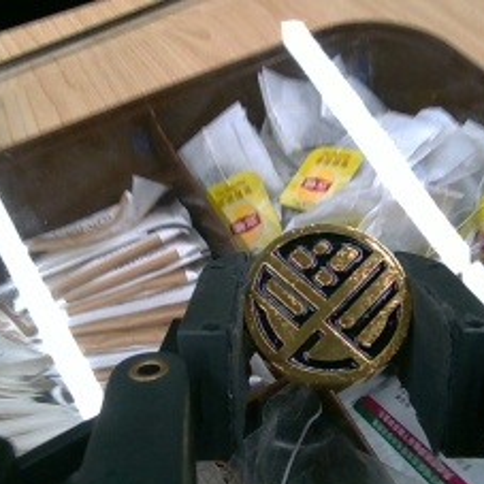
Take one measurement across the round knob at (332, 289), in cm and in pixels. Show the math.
Real span ≈ 3.2 cm
Edge pixels: (312, 383), (345, 229)
Span in the image = √((345 − 312)² + (383 − 229)²) = 157 px
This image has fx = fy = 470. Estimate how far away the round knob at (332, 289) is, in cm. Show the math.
Depth = focal length × real span / span in the image = 470 × 3.2 / 157 = 9.6 cm
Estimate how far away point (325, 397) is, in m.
0.13
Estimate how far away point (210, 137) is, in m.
0.20
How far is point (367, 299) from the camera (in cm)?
8.9
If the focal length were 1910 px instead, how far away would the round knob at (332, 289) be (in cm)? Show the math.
Depth = focal length × real span / span in the image = 1910 × 3.2 / 157 = 38.9 cm
